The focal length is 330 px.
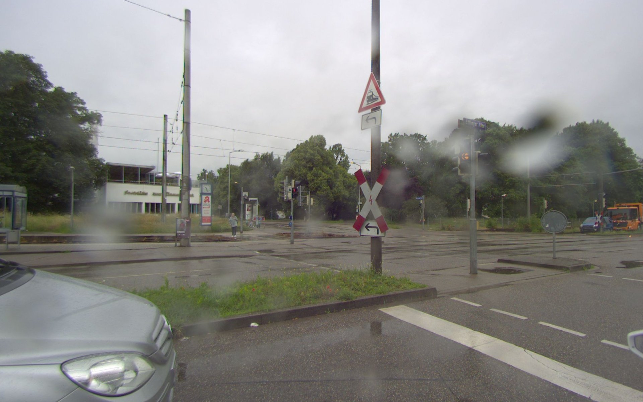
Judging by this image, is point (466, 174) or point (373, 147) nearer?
point (466, 174)

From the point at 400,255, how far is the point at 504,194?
4995 centimetres

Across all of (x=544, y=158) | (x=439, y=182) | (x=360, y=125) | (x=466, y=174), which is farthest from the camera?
(x=544, y=158)

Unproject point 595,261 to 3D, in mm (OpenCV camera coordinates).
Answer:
(7797, 1598, 9475)

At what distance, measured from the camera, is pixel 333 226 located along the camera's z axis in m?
6.79

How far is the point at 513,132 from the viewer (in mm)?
58761

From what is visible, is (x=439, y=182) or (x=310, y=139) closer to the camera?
(x=439, y=182)

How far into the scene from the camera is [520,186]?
51.0m

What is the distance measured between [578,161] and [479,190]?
972 inches

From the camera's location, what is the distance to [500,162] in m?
55.8

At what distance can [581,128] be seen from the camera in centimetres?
7013

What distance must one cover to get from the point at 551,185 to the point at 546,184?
176 inches

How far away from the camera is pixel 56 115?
37.6 metres

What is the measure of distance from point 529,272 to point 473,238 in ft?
5.12

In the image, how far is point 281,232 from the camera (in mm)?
25083

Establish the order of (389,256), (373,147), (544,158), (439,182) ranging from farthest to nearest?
(373,147) → (544,158) → (439,182) → (389,256)

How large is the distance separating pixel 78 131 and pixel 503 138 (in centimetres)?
5790

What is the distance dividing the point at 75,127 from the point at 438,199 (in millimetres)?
50055

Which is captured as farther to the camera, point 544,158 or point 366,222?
point 544,158

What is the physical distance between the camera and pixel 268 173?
262ft

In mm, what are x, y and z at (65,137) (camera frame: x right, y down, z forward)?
(-29651, -7213, 37833)

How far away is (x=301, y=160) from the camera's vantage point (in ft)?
200

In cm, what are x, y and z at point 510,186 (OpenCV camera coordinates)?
(2796, -250, 4954)
